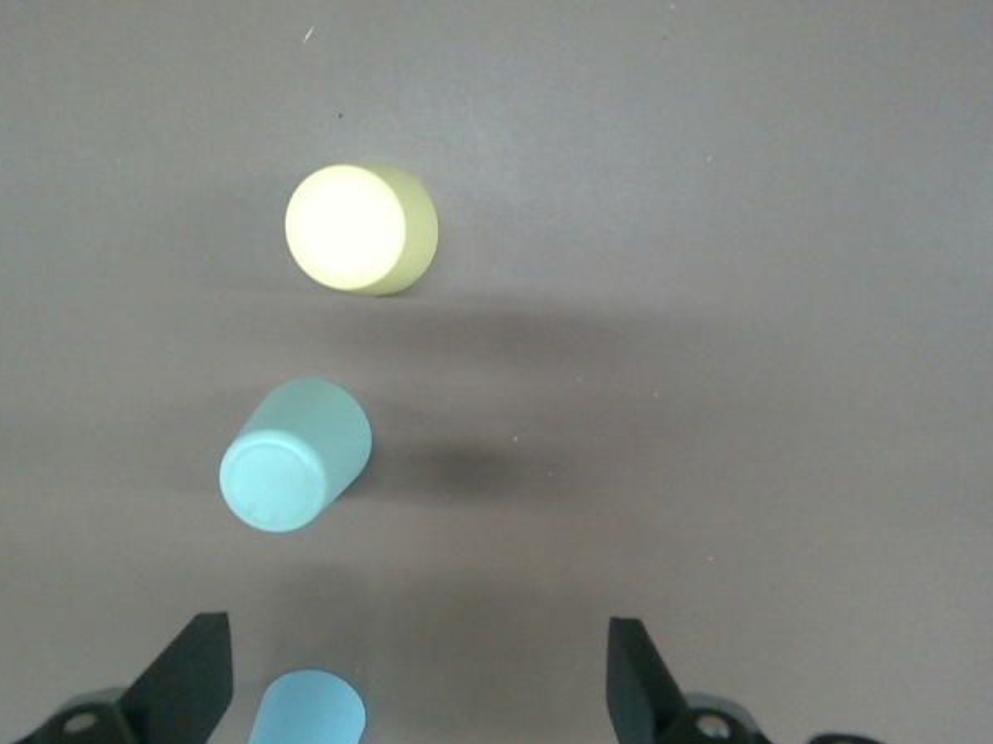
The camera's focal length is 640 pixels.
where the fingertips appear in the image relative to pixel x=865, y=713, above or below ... Above.
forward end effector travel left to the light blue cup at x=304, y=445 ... 6.4 in.
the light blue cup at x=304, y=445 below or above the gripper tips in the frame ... Above.
